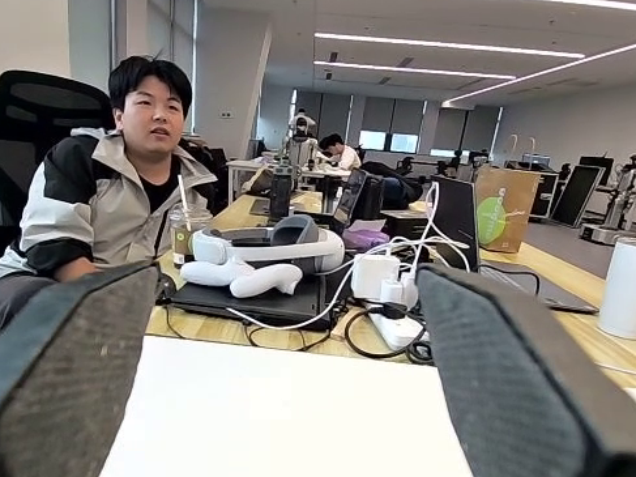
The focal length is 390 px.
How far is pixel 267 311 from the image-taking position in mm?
625

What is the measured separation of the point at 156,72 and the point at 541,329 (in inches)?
43.56

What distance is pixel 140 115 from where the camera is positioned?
977 mm

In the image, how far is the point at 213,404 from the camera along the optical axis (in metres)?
0.416

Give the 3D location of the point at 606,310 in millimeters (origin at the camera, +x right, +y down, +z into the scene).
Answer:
(544, 138, 787)

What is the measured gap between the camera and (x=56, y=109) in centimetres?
108.0

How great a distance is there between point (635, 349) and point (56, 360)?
0.846 metres

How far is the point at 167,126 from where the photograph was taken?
1003 millimetres

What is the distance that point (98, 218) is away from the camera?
37.20 inches

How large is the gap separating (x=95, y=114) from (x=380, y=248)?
0.975m

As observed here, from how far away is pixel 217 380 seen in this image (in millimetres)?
457

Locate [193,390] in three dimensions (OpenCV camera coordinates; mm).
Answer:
(-142, 174, 435)

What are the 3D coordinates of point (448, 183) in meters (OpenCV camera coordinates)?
(0.276, -0.116, 0.874)

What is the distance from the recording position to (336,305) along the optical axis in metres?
0.683

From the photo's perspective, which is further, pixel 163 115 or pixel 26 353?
pixel 163 115

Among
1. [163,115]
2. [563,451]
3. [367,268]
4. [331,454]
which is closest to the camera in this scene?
[563,451]

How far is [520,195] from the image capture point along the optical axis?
1360mm

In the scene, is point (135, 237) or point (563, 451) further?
point (135, 237)

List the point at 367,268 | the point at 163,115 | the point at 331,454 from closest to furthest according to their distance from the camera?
the point at 331,454 → the point at 367,268 → the point at 163,115

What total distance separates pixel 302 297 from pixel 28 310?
0.634 metres

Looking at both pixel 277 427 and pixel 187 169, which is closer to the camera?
pixel 277 427

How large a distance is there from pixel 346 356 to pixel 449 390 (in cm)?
49.8

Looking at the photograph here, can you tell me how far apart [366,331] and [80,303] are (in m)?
0.601
